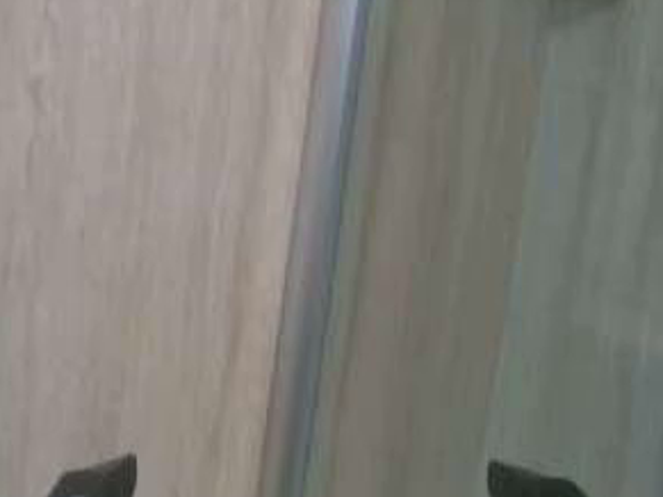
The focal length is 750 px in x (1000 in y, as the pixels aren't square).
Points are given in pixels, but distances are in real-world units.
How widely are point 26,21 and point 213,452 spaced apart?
0.364 m

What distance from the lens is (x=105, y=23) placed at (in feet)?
1.837

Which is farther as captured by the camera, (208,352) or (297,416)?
(297,416)

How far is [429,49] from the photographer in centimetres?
80.1

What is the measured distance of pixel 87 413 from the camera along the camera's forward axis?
0.597 metres

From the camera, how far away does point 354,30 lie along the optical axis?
2.674 ft

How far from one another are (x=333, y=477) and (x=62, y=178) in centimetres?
43.4

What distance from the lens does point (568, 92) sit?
63.3 cm

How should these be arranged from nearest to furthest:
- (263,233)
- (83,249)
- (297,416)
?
(83,249), (263,233), (297,416)

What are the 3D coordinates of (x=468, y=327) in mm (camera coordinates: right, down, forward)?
(123, 52, 677)

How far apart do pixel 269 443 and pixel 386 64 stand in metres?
0.335

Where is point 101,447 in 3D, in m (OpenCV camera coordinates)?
(-0.192, 0.125, 0.615)

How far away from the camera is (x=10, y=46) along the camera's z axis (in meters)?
0.500

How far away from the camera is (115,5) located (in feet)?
1.856

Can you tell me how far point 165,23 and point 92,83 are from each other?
8.2cm

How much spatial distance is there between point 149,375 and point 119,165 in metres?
0.146

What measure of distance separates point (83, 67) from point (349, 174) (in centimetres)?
35.1

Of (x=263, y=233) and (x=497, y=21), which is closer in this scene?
(x=497, y=21)

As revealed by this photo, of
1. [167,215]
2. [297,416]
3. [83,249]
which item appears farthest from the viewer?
[297,416]

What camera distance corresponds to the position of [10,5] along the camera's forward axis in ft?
1.627

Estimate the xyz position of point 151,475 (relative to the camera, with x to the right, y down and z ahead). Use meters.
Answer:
(-0.162, 0.153, 0.666)

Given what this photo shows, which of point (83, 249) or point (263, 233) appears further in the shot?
point (263, 233)

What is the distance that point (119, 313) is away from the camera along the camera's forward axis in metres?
0.612
